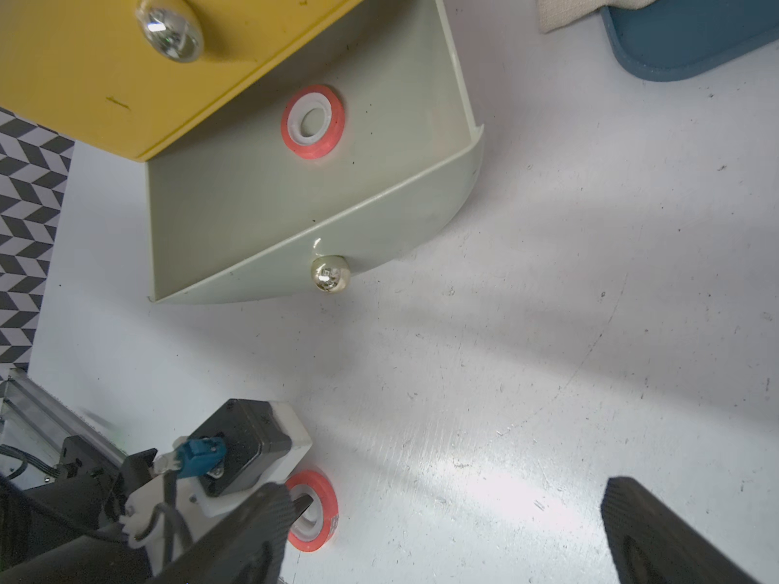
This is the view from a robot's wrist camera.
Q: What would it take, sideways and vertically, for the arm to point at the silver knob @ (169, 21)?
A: 4.2 in to the left / 4.9 in up
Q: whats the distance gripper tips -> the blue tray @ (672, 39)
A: ~9.9 in
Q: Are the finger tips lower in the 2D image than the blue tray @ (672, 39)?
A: yes
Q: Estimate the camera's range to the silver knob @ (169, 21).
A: ~5.2 in
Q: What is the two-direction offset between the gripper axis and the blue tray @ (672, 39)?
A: 5.4 in to the right / 5.1 in up
